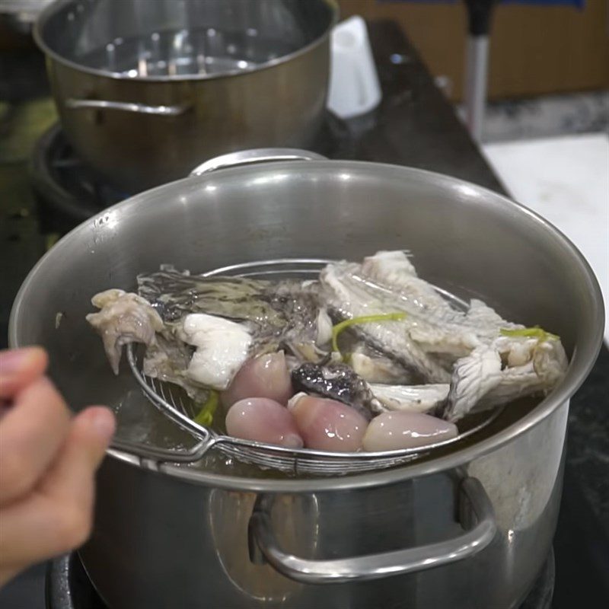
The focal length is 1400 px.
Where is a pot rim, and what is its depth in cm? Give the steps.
Pixel: (410, 470)
Edges: (8, 328), (597, 351)
Span in pixels = √((597 - 8)² + (351 - 328)²) = 589 px
True span ≈ 28.9 cm
Depth = focal length · true span / span in pixels = 1400 · 28.9 / 589 = 68.7 cm
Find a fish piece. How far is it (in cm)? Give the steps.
Pixel: (244, 304)
Edges: (138, 280), (326, 329)
Span in pixels = √((326 - 138)² + (329 - 280)²) = 194 px
True span ≈ 12.2 cm
Depth = focal length · true span / span in pixels = 1400 · 12.2 / 194 = 88.0 cm
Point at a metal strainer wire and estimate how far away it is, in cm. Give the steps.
Pixel: (273, 453)
Edges: (127, 352), (477, 432)
Span in pixels = √((477 - 127)² + (432 - 352)²) = 359 px
True span ≈ 19.3 cm
Depth = focal length · true span / span in pixels = 1400 · 19.3 / 359 = 75.3 cm
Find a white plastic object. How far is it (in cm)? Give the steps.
Pixel: (352, 71)
Edges: (351, 17), (353, 116)
Span in pixels = √((353 - 351)² + (116 - 17)²) = 99 px
True span ≈ 8.9 cm
Depth = focal length · true span / span in pixels = 1400 · 8.9 / 99 = 125.9 cm
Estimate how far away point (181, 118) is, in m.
1.030
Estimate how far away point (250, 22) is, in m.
1.216
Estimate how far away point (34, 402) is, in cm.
59.2
